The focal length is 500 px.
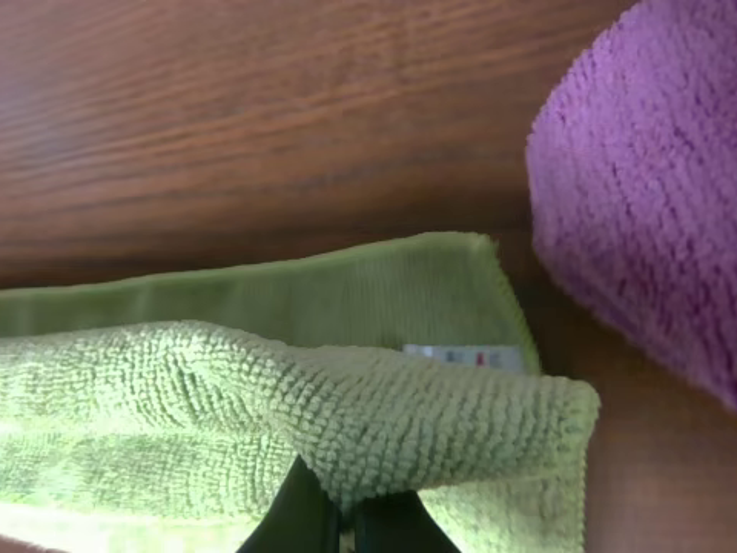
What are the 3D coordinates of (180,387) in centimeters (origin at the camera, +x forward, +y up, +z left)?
(13.3, -3.0, 5.1)

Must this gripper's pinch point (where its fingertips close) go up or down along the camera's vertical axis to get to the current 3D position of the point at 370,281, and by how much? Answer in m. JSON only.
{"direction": "up", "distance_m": 0.033}

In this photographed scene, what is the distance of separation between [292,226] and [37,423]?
10.9cm

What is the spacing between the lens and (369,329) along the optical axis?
0.549 ft

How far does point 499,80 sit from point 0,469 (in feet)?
0.73

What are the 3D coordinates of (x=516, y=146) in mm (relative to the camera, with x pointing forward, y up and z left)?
(167, 43, -49)

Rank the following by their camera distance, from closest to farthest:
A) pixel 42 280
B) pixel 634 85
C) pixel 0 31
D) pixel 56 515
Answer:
1. pixel 634 85
2. pixel 56 515
3. pixel 42 280
4. pixel 0 31

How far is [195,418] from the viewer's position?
5.44 inches

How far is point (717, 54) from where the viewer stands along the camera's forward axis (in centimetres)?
10.7

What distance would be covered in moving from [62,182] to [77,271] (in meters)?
0.05

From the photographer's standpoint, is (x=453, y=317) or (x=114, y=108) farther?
(x=114, y=108)

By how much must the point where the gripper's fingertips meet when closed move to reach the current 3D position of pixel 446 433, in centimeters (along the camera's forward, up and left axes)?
(-1.1, 0.8, -1.9)

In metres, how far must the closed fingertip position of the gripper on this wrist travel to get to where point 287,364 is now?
0.02

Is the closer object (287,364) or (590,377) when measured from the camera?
(287,364)

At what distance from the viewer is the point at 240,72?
20.5cm

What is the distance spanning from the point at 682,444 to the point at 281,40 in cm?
19.7

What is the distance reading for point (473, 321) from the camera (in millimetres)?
158

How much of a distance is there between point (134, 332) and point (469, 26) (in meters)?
0.15

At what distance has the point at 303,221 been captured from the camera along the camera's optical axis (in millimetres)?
186

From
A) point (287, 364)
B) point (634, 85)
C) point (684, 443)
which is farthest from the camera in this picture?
point (684, 443)

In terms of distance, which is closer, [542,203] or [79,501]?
[542,203]

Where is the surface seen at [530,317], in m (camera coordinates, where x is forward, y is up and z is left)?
(0.158, -0.013, -0.050)

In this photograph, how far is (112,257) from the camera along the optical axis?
0.21m

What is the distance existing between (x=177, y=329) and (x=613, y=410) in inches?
4.96

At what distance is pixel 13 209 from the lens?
23.5cm

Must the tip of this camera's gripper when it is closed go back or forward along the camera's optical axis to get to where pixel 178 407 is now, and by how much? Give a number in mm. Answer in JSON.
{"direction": "forward", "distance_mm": 42}

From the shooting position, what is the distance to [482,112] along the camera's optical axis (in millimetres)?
172
